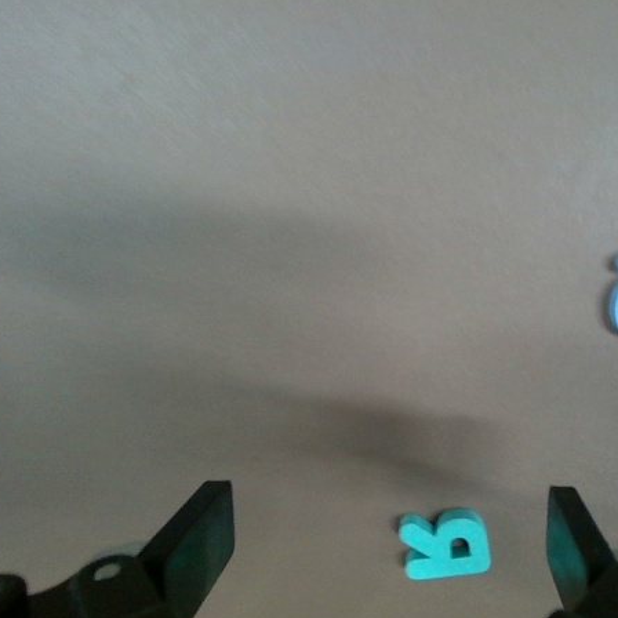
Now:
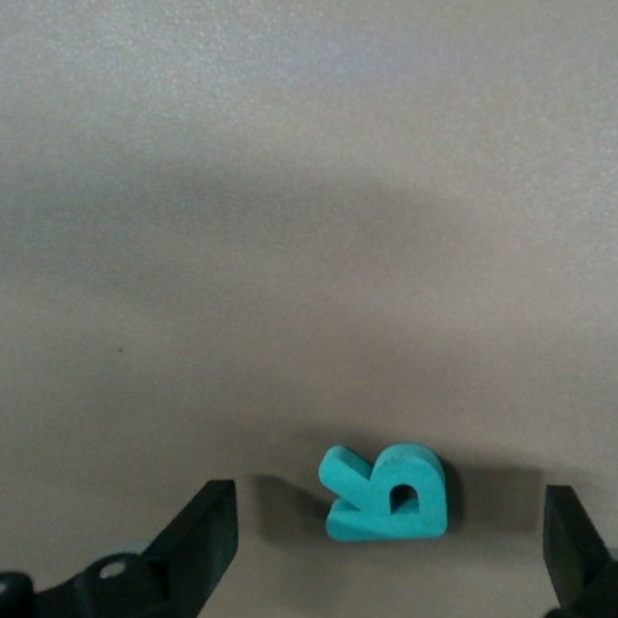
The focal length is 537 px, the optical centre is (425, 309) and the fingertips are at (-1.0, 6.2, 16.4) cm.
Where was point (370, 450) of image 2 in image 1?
[433, 515]
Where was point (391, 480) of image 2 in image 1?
[449, 535]
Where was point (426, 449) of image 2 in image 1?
[472, 511]
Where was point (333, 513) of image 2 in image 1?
[410, 561]
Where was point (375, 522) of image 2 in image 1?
[441, 565]
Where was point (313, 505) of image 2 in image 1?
[395, 556]
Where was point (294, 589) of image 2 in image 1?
[383, 617]
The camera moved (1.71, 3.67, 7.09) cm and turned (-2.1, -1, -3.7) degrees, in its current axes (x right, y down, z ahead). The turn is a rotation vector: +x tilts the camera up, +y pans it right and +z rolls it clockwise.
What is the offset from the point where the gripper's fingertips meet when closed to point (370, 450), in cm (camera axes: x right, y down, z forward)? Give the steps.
Match in image 1: (433, 515)
Lens distortion: small
Corrected for the turn = (433, 515) rotated by (2.1, 1, 3.7) degrees = (430, 493)
Parallax in x = 430 - 370 = 60 px
Pixels from centre = 430 - 425 = 5 px
Depth = (focal length * move right - pixels from centre * move ahead) / parallax = (537 * 1.71 - 5 * 7.09) / 60 = (918.27 - 35.45) / 60 = 882.82 / 60 = 14.7 cm
Right of the camera = (x - centre x) * depth / focal length = (370 - 425) * 14.7 / 537 = -1.5 cm
Down from the camera = (y - centre y) * depth / focal length = (450 - 309) * 14.7 / 537 = 3.9 cm
Offset = (right, down, depth) - fingertips = (-1.5, 3.9, 14.7) - (-1.0, 6.2, 16.4) = (-0.5, -2.3, -1.7) cm
Would the fingertips close on that exact spot? no
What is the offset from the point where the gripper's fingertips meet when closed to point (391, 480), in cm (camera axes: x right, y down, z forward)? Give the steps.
Match in image 1: (449, 535)
Lens distortion: small
Corrected for the turn = (449, 535) rotated by (2.1, 1, 3.7) degrees = (444, 514)
Parallax in x = 444 - 391 = 53 px
Pixels from centre = 444 - 425 = 19 px
Depth = (focal length * move right - pixels from centre * move ahead) / parallax = (537 * 1.71 - 19 * 7.09) / 53 = (918.27 - 134.71) / 53 = 783.56 / 53 = 14.8 cm
Right of the camera = (x - centre x) * depth / focal length = (391 - 425) * 14.8 / 537 = -0.9 cm
Down from the camera = (y - centre y) * depth / focal length = (480 - 309) * 14.8 / 537 = 4.7 cm
Offset = (right, down, depth) - fingertips = (-0.9, 4.7, 14.8) - (-1.0, 6.2, 16.4) = (0.1, -1.5, -1.6) cm
Would the fingertips close on that exact spot? maybe
